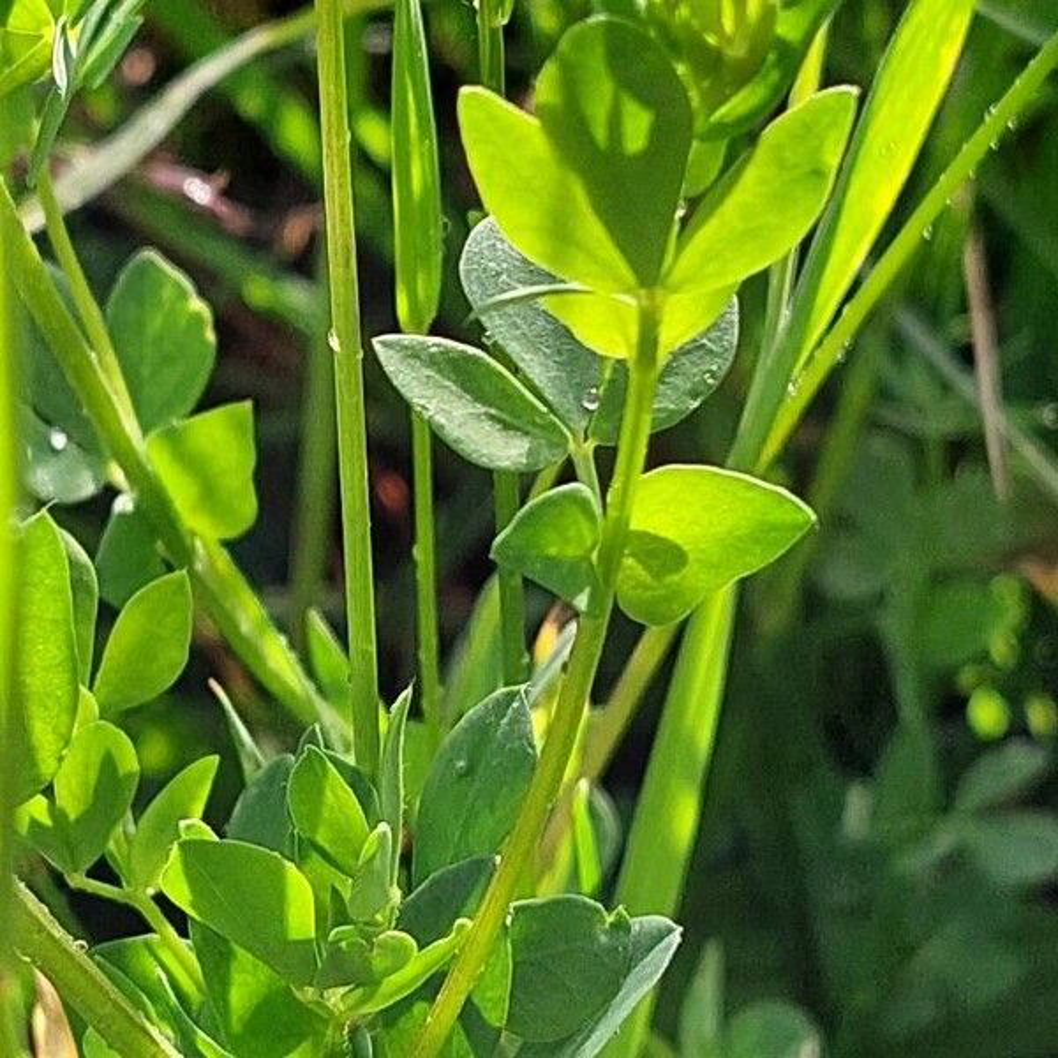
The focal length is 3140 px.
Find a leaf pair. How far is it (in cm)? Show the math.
Position in the image: (639, 184)
Endpoints: (466, 145), (812, 223)
Size in the image = √((812 − 466)² + (223 − 145)²) = 355 px
Real size ≈ 2.0 cm
Depth = focal length × real size ÷ size in the image = 3140 × 2.0 ÷ 355 = 17.7 cm
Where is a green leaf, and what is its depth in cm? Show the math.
Position in the image: (43, 653)
Endpoints: (36, 790), (43, 512)
Size in the image = √((43 − 36)² + (790 − 512)²) = 278 px
Real size ≈ 1.8 cm
Depth = focal length × real size ÷ size in the image = 3140 × 1.8 ÷ 278 = 20.3 cm
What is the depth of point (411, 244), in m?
0.22
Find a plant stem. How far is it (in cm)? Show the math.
Position in the image: (566, 697)
Endpoints: (434, 1057), (656, 300)
Size in the image = √((656 − 434)² + (1057 − 300)²) = 789 px
Real size ≈ 4.9 cm
Depth = focal length × real size ÷ size in the image = 3140 × 4.9 ÷ 789 = 19.5 cm
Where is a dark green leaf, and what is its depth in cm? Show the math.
Position in the image: (473, 402)
Endpoints: (376, 339), (558, 461)
Size in the image = √((558 − 376)² + (461 − 339)²) = 219 px
Real size ≈ 1.4 cm
Depth = focal length × real size ÷ size in the image = 3140 × 1.4 ÷ 219 = 20.1 cm
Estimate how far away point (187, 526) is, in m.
0.26
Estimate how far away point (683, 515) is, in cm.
20.0
